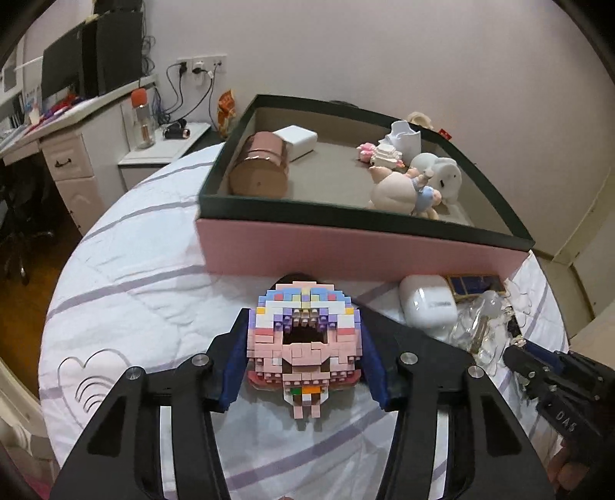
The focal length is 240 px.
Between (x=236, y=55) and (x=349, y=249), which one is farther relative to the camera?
(x=236, y=55)

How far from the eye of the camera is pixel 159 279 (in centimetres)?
13.3

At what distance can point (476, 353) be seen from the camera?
0.410 ft

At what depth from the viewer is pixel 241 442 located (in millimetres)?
84

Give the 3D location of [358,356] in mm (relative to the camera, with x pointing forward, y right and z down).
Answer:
(94, 24, 45)

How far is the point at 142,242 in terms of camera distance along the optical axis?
14.7 cm

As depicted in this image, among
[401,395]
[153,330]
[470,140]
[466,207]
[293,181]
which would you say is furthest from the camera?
[470,140]

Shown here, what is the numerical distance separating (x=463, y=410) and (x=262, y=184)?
0.583ft

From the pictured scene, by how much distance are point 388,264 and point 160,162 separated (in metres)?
0.884

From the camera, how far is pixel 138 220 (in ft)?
0.525

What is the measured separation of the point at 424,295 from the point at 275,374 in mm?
108

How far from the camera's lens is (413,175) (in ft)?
0.594

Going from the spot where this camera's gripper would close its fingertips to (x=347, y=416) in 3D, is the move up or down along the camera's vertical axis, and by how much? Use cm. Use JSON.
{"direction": "down", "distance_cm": 5.1}

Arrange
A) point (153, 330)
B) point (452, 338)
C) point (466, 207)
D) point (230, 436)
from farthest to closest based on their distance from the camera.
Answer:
point (466, 207) > point (452, 338) > point (153, 330) > point (230, 436)

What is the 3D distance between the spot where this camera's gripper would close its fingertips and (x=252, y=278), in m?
0.040

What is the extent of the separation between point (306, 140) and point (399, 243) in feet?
0.571

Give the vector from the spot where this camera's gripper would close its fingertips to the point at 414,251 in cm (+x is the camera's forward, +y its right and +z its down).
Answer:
(0.8, 7.1, -3.6)

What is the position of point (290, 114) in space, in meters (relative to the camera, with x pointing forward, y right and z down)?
(0.274, -0.016, -0.182)

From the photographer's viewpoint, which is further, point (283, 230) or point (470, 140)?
point (470, 140)

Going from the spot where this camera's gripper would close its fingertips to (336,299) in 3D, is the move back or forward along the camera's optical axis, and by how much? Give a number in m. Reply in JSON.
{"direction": "back", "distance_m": 0.024}

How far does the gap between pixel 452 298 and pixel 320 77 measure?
1033 millimetres

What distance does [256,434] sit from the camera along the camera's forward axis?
0.089m

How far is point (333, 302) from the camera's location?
10.5 cm

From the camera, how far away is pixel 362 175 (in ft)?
0.826

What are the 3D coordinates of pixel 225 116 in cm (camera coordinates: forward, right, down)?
(84.9, -32.5, -58.0)

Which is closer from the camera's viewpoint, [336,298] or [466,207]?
[336,298]

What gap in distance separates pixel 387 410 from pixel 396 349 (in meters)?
0.025
